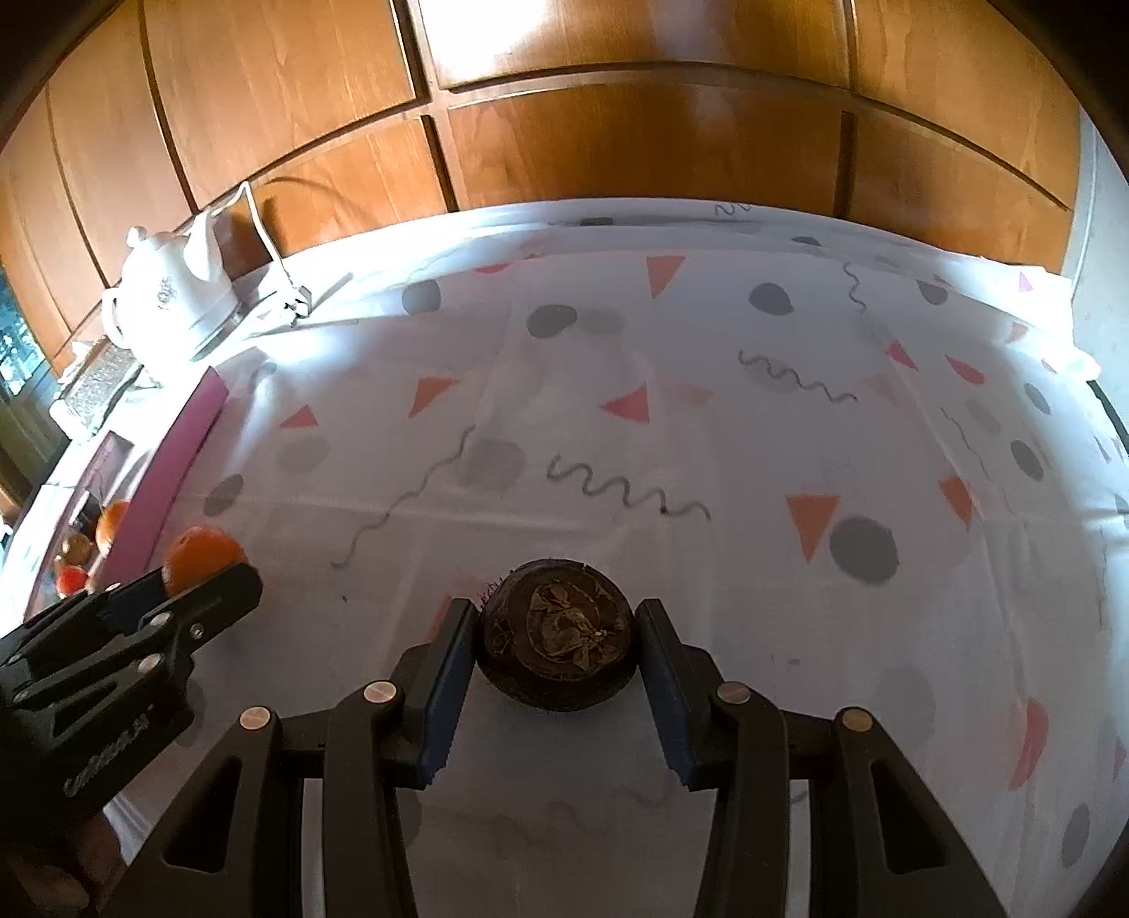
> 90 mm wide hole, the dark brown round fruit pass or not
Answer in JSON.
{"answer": true}
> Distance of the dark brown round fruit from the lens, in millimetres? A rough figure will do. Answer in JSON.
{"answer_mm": 102}
